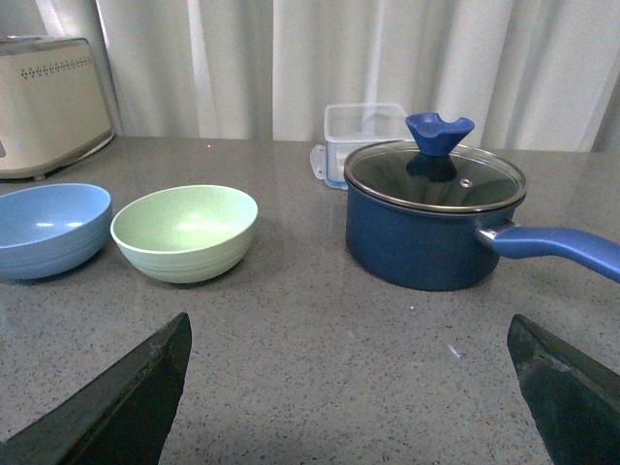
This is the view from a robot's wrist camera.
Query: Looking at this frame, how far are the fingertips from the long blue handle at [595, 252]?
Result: About 223 mm
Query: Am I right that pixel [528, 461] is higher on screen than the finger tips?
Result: No
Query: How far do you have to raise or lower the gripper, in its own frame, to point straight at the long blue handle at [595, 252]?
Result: Down by 60 mm
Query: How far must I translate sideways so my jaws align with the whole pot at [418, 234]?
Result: Right by 81 mm
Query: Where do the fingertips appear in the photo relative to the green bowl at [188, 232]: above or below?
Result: Below
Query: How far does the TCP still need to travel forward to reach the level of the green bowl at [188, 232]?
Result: About 287 mm
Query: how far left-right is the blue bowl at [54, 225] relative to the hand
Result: Left by 288 mm
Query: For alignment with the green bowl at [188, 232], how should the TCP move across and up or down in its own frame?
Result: Left by 141 mm and down by 135 mm
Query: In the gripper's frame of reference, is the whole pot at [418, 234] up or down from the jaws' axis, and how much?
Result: Down by 89 mm
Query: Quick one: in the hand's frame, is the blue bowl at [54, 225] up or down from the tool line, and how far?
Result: Down by 128 mm
